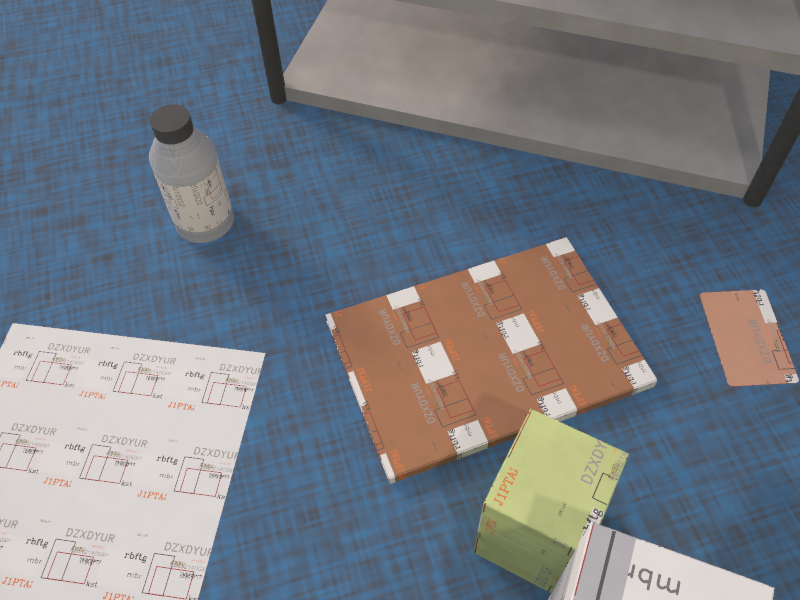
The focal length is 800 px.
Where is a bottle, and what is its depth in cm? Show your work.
Position in the image: (189, 176)
Endpoints: (158, 183), (218, 163)
Size in the image = sqrt((218 - 158)**2 + (183 - 163)**2) = 63 px
Physical size ~ 4.9 cm
Depth = focal length * physical size / size in the image = 800 * 4.9 / 63 = 62.2 cm
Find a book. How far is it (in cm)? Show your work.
Position in the image: (484, 356)
Endpoints: (357, 399), (610, 306)
Size in the image = sqrt((610 - 357)**2 + (399 - 306)**2) = 270 px
Physical size ~ 21.4 cm
Depth = focal length * physical size / size in the image = 800 * 21.4 / 270 = 63.4 cm
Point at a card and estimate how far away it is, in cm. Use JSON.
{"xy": [748, 338], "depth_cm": 62.6}
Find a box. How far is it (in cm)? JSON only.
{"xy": [546, 499], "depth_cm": 45.8}
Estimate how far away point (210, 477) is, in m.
0.569
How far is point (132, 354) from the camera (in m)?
0.627
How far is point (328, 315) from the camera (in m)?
0.633
